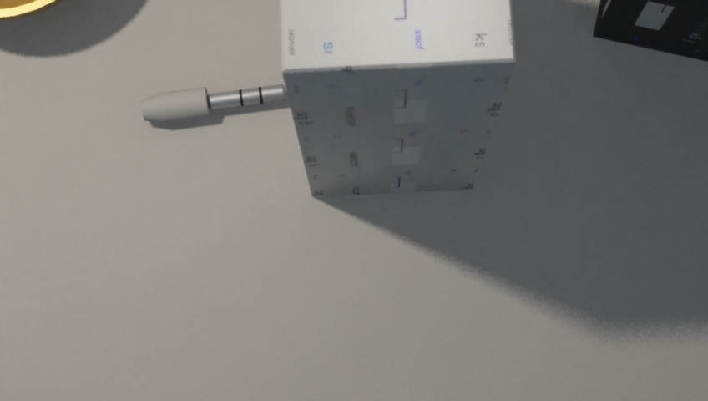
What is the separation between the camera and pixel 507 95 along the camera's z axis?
0.521 meters

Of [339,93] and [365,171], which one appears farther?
[365,171]

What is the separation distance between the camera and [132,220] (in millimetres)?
514

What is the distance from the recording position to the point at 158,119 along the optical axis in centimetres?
51.3

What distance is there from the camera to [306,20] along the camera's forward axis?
0.354 m

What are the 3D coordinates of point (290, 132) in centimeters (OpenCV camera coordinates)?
(-2.4, -2.6, 52.0)

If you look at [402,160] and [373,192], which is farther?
[373,192]

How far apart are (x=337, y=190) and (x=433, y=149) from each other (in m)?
0.069

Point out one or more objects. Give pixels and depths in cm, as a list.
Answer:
- plug (204, 103): 51.1 cm

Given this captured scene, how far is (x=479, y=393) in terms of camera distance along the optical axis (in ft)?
1.639

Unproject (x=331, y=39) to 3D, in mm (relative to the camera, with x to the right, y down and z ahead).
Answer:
(-6, -42, 353)

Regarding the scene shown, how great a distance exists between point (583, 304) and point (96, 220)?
187mm

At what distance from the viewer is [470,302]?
1.661ft

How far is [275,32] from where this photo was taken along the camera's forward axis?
52.8 cm

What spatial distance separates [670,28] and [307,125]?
6.44 inches

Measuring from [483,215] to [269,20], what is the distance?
113 mm

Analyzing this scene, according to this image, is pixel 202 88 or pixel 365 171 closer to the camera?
pixel 365 171

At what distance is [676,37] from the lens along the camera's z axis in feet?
1.653
